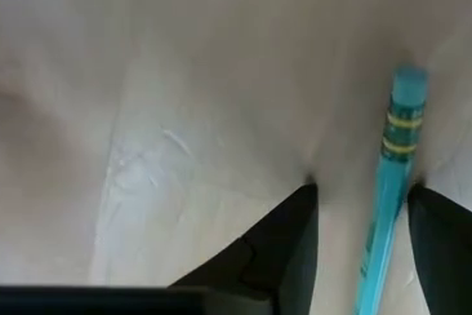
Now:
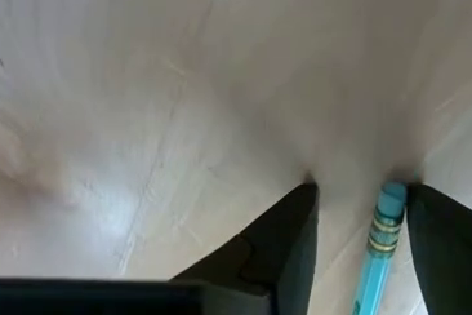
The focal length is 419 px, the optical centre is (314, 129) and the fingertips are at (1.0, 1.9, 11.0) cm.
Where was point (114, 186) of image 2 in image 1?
[86, 96]
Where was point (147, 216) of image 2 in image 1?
[128, 125]
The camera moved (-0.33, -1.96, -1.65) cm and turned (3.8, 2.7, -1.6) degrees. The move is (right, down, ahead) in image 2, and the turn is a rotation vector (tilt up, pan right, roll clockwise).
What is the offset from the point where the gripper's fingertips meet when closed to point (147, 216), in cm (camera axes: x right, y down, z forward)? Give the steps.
Match in image 1: (128, 125)
Lens distortion: small
Corrected for the turn = (128, 125) rotated by (-3.8, -2.7, 1.6) degrees = (103, 147)
Disparity in y = 147 - 216 = -69 px
Pixels from centre = 147 - 129 = 18 px
Depth = (focal length * move down - pixels from centre * move ahead) / disparity = (419 * (-1.96) - 18 * (-1.65)) / (-69) = (-821.24 - (-29.7)) / (-69) = -791.54 / (-69) = 11.5 cm
Right of the camera = (x - centre x) * depth / focal length = (147 - 314) * 11.5 / 419 = -4.6 cm
Down from the camera = (y - centre y) * depth / focal length = (216 - 129) * 11.5 / 419 = 2.4 cm
From the fingertips = (right, down, depth) - fingertips = (-4.6, 2.4, 11.5) - (1.0, 1.9, 11.0) = (-5.6, 0.5, 0.5) cm
Is that point where the fingertips would close? no
